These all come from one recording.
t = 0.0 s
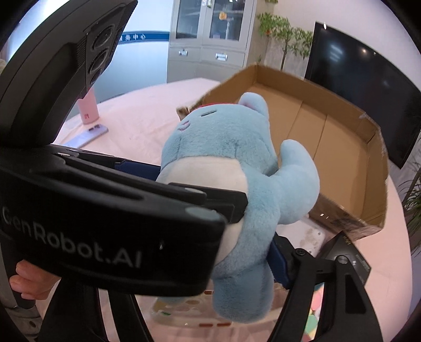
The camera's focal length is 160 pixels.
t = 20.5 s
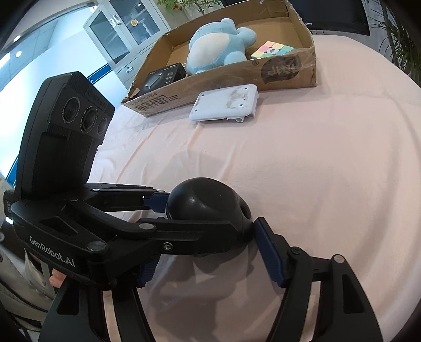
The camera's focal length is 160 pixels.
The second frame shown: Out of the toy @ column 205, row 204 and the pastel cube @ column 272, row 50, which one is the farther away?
The pastel cube is deeper.
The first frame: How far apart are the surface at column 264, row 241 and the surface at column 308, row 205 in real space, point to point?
Roughly 5.0 cm.
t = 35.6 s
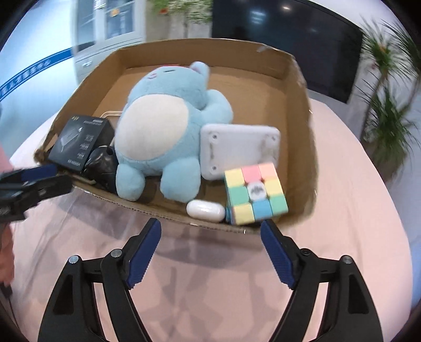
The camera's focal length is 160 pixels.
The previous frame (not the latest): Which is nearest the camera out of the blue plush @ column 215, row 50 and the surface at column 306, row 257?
the surface at column 306, row 257
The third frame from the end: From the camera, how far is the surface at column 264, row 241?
I'd say 8.9 cm.
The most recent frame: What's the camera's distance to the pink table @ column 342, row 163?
Looks like 33.3 cm.
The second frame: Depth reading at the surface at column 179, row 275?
I'd estimate 12.2 cm.
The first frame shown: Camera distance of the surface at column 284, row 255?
7.8 cm from the camera.
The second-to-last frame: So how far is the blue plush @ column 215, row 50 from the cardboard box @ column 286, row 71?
roughly 13.1 cm
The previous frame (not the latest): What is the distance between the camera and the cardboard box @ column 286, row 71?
18.6 cm from the camera.
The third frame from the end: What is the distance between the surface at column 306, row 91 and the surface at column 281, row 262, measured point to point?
About 47.7 cm apart.
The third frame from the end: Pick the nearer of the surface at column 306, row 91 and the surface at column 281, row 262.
the surface at column 281, row 262
